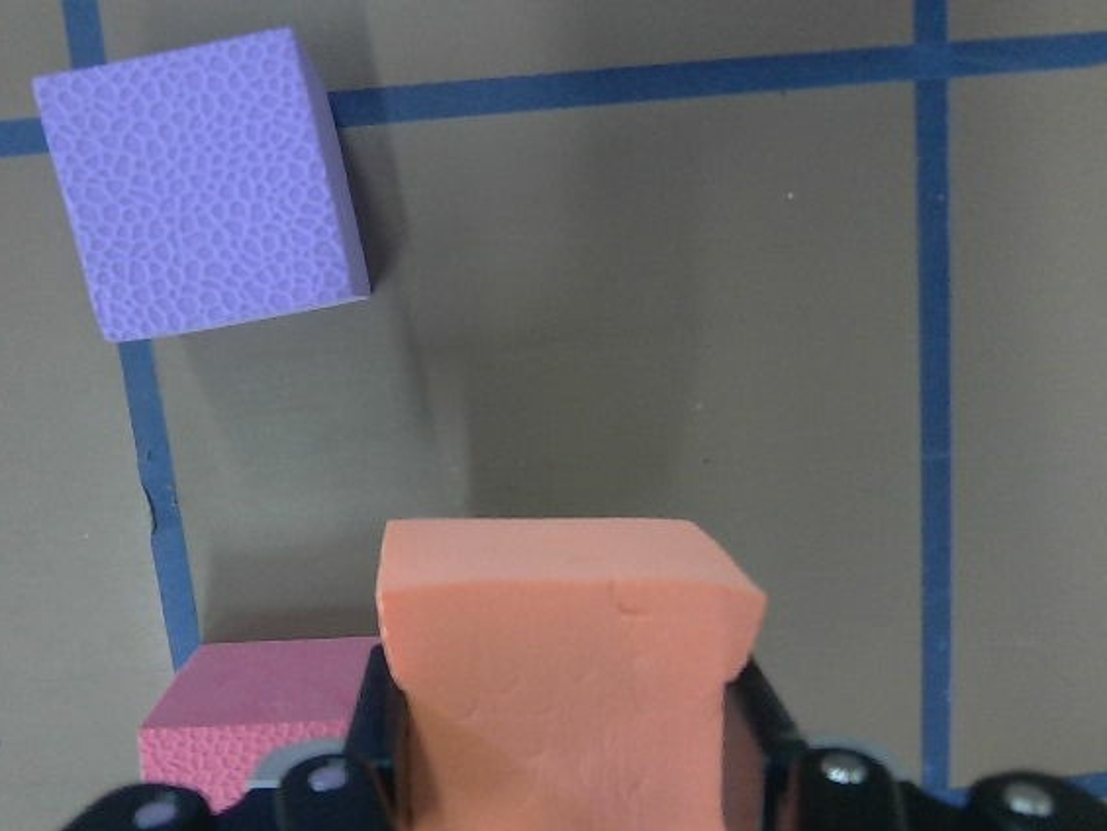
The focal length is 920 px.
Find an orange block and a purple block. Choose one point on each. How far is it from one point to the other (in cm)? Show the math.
Orange block: at (565, 651), depth ≈ 13.8 cm
Purple block: at (198, 167), depth ≈ 20.3 cm
Difference across the image ≈ 12.1 cm
Depth difference = 20.3 − 13.8 = 6.5 cm
Straight-line distance = √(difference across the image² + depth difference²) = √(12.1² + 6.5²) = 13.7 cm
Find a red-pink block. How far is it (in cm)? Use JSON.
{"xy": [241, 700], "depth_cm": 24.3}
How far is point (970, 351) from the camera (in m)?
0.281
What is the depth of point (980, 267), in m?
0.276
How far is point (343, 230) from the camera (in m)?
0.213
